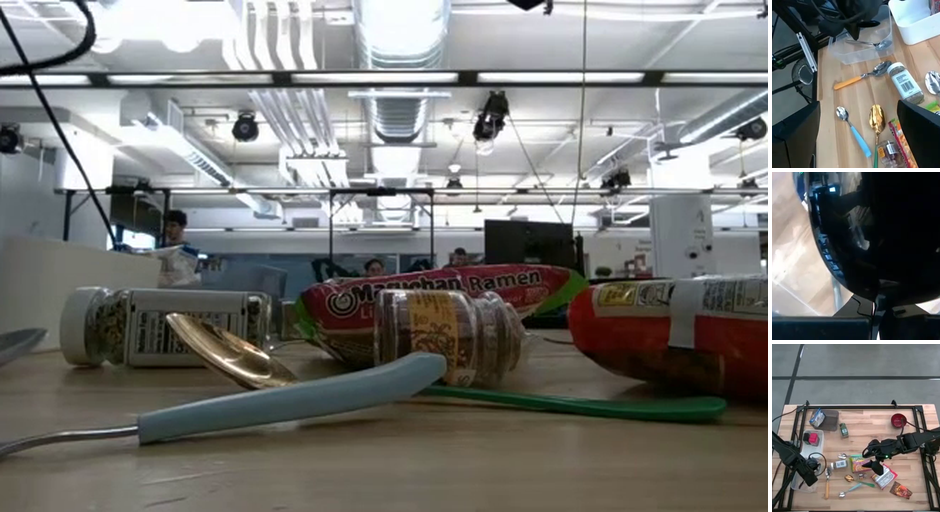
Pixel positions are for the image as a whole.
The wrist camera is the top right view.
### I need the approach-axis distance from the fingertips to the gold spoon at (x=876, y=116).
0.208 metres

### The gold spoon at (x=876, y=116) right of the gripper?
Yes

